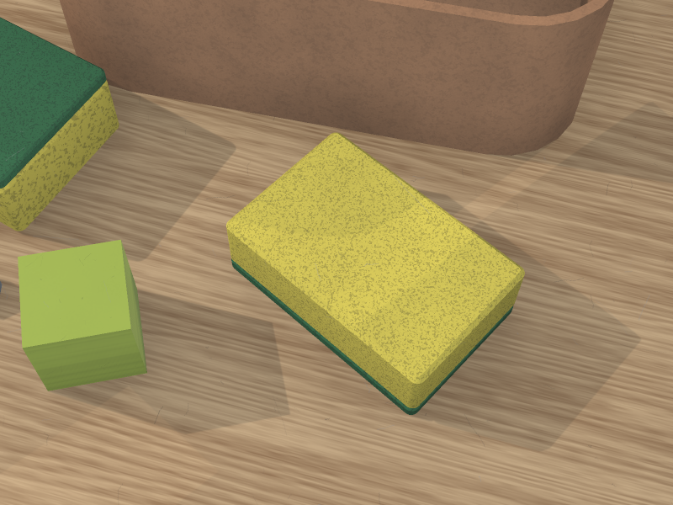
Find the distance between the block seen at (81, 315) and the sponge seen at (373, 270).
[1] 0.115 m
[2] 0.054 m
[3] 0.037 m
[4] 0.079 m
[1]
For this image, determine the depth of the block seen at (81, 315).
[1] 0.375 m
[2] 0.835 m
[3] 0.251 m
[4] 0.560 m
[1]
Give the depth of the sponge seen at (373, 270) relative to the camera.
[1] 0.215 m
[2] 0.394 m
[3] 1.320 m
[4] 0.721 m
[2]
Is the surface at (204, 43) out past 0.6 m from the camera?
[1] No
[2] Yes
[1]
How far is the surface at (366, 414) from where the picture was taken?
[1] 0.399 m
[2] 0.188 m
[1]
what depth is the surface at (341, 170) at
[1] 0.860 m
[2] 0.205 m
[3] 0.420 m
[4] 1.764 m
[3]
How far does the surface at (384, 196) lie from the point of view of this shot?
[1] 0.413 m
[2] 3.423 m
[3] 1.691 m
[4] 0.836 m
[1]
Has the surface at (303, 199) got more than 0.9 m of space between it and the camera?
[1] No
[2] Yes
[1]
